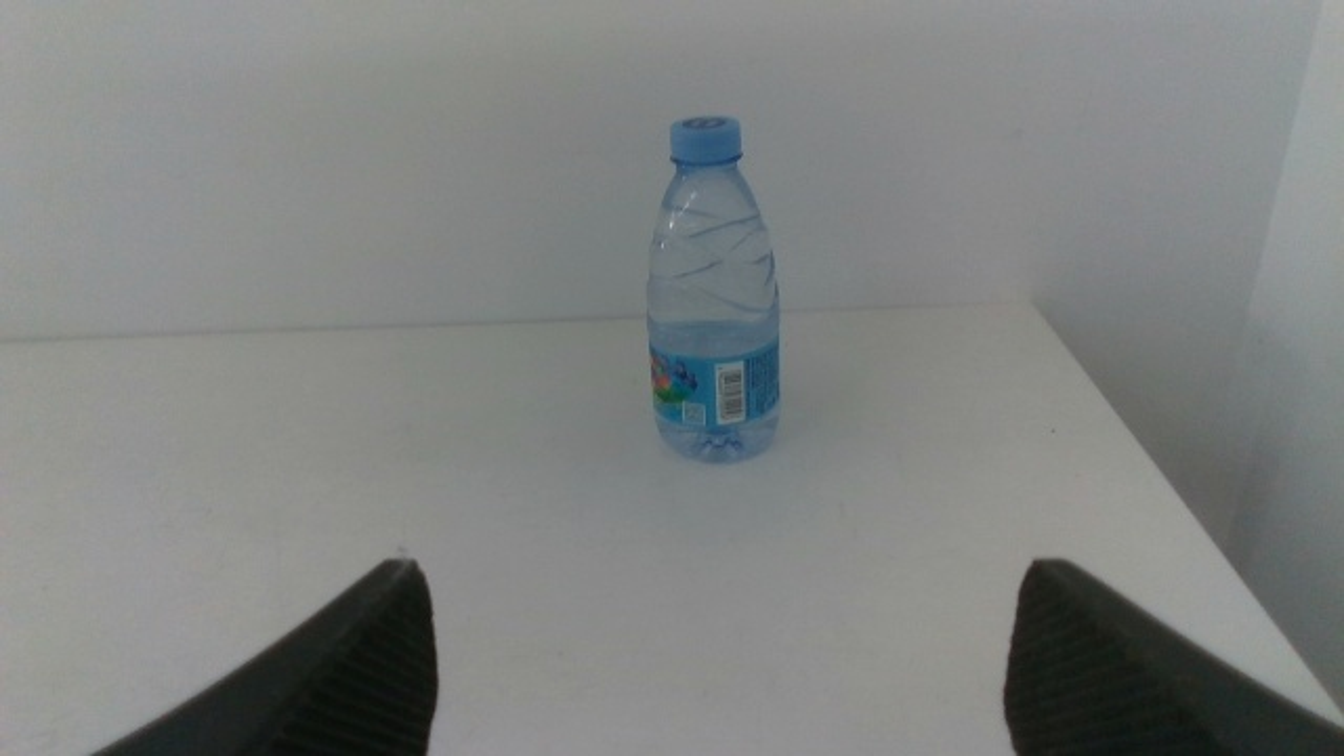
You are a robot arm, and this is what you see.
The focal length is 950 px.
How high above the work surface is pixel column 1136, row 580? 0.0 cm.
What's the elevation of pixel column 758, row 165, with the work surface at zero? 10.3 cm.
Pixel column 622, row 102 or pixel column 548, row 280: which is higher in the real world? Pixel column 622, row 102.
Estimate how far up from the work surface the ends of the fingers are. 17.5 cm.
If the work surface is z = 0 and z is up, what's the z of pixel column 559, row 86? 15.6 cm.
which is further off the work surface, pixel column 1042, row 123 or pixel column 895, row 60 Pixel column 895, row 60.
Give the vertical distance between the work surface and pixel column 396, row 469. 0.0 cm.
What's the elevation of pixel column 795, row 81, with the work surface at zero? 15.3 cm.
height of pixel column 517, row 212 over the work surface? 7.7 cm.
